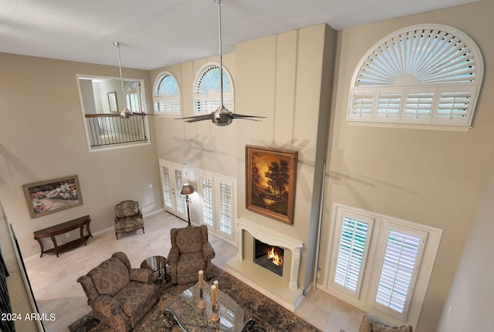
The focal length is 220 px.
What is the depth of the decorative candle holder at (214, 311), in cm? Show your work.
Opposite edges: (215, 301), (215, 321)
True span: about 31.0 cm
Apparent span = 321 - 301 = 20 px
Distance = focal length * true span / apparent span = 220 * 31.0 / 20 = 341.0 cm
